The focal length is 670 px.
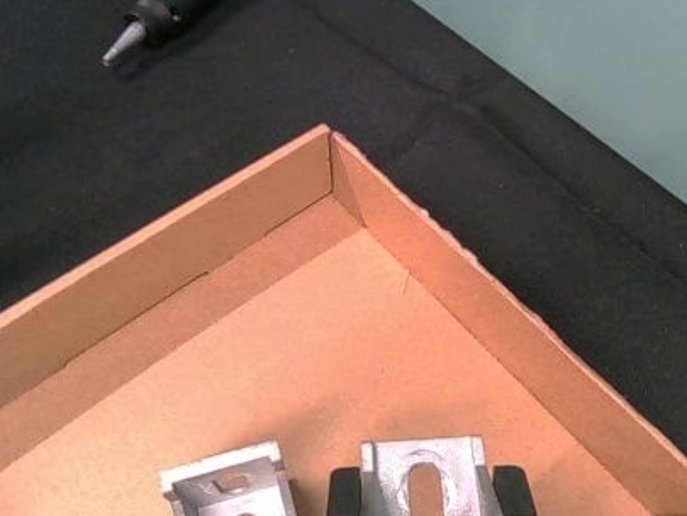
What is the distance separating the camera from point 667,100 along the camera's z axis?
57.9 centimetres

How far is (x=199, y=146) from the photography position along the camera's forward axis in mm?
313

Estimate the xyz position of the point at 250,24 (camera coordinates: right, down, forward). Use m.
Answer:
(-0.049, -0.124, 0.356)

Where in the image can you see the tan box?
(501, 306)

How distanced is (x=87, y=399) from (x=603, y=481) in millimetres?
188

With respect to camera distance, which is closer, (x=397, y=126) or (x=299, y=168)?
(x=299, y=168)

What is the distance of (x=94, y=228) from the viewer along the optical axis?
289 millimetres

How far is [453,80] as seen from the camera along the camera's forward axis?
0.333 metres

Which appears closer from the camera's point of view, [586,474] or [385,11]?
[586,474]

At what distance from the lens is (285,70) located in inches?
13.34

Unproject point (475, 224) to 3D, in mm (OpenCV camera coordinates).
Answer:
(58, -14, 289)

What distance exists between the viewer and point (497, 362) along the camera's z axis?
0.255m

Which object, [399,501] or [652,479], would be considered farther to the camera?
[652,479]

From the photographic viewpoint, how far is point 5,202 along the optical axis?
296 millimetres

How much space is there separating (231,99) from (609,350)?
0.208 m

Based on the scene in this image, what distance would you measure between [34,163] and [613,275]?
259 mm

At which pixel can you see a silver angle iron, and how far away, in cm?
[424, 504], 22.8 cm

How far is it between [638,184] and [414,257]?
0.380ft

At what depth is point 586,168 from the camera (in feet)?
0.992
